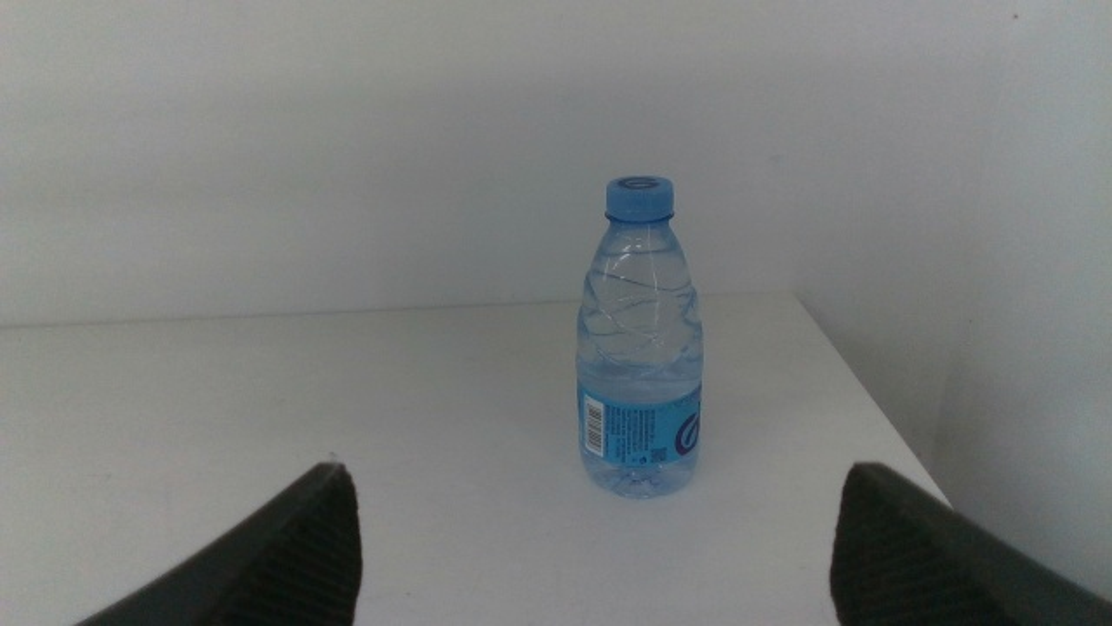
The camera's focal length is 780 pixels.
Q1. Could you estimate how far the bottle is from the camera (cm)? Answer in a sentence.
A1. I'd say 39.0 centimetres.

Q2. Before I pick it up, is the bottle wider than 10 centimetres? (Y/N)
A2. N

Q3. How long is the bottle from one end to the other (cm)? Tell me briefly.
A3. Estimated 16.9 centimetres.

